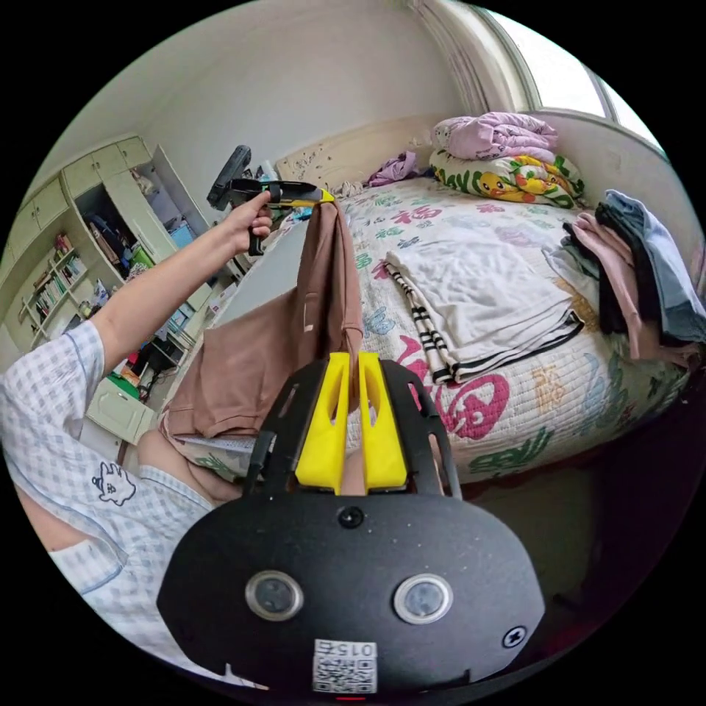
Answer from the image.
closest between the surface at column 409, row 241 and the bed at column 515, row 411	The bed at column 515, row 411
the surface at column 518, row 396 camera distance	26.4 cm
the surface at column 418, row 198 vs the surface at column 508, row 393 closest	The surface at column 508, row 393
